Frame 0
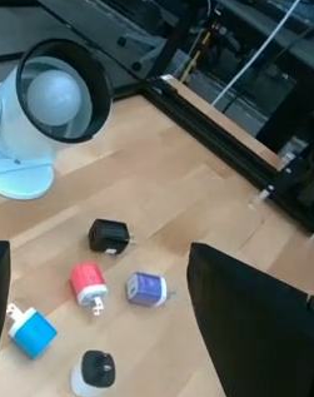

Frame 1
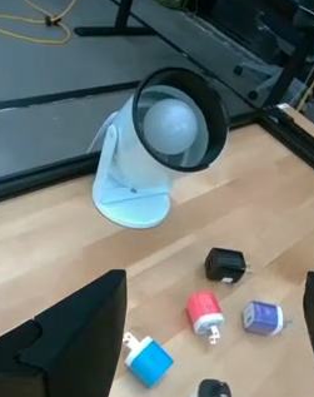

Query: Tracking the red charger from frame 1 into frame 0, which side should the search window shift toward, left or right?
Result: left
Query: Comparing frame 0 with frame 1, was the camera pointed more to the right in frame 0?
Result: yes
